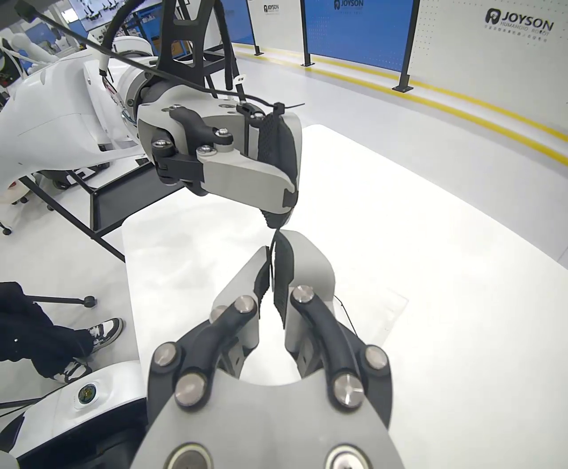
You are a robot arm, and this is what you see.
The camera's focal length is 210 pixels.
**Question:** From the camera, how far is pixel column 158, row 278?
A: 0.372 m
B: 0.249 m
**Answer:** A

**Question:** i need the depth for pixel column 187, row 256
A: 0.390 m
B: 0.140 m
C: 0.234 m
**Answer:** A

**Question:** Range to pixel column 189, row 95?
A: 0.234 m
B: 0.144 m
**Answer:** B

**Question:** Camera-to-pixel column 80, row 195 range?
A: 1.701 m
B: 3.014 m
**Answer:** A

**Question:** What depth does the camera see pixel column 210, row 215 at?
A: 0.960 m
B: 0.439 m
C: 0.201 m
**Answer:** B

